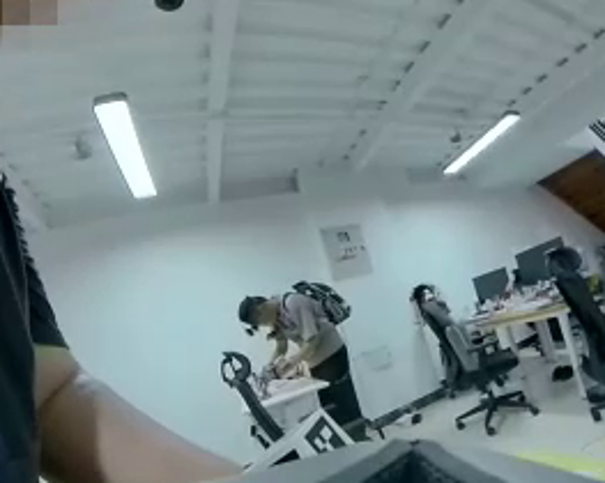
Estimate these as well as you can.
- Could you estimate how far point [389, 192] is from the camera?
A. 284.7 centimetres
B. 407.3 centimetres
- B
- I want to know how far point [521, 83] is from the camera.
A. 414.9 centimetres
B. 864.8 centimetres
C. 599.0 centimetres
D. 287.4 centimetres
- D
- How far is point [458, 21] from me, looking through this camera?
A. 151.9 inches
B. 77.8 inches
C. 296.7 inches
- B
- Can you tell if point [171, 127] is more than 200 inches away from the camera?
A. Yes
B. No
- B
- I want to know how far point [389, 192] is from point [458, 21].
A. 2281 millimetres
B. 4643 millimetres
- A
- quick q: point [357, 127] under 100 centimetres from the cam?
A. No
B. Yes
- A
